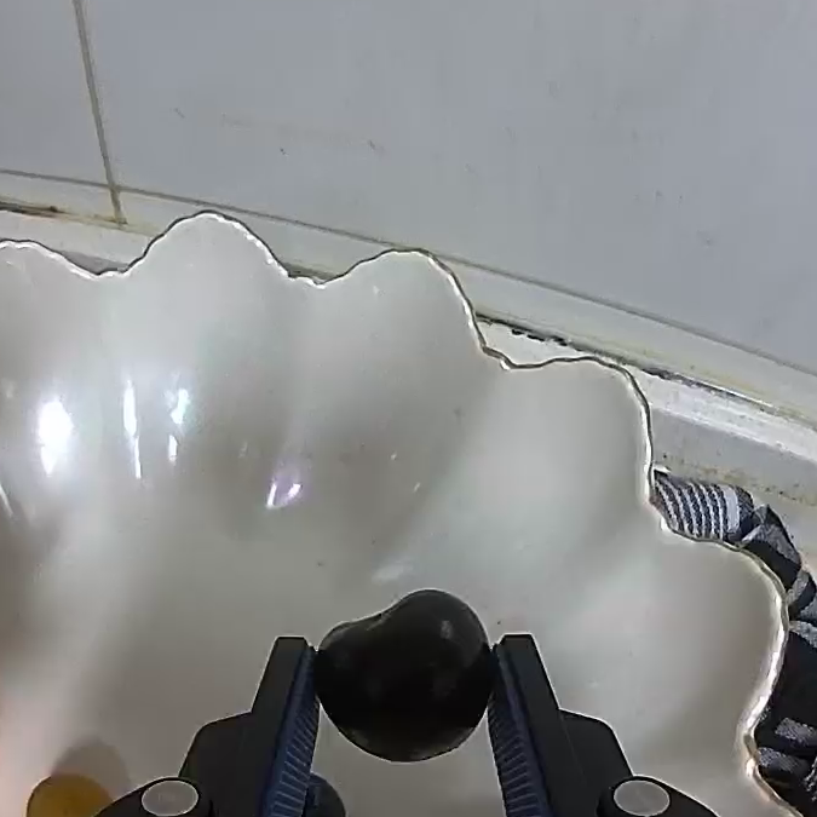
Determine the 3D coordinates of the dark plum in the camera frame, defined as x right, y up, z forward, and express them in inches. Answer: 0.0, -1.3, 4.3
